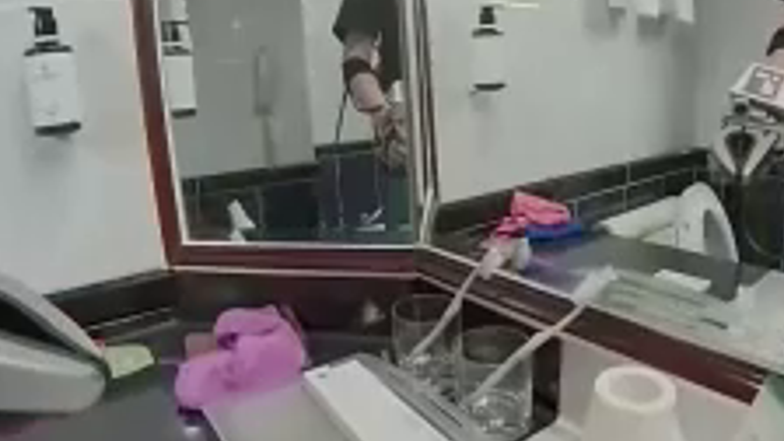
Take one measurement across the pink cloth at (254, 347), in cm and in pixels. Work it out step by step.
Actual size ≈ 15.0 cm
Endpoints: (179, 369), (297, 336)
Apparent size = √((297 − 179)² + (369 − 336)²) = 123 px
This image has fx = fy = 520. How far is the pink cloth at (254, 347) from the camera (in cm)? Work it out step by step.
Distance from the camera = focal length × actual size / apparent size = 520 × 15.0 / 123 = 63.4 cm
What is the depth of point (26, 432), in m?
0.517
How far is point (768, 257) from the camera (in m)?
1.522
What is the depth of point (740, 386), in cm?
33.2
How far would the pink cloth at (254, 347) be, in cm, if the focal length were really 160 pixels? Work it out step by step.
Distance from the camera = focal length × actual size / apparent size = 160 × 15.0 / 123 = 19.5 cm
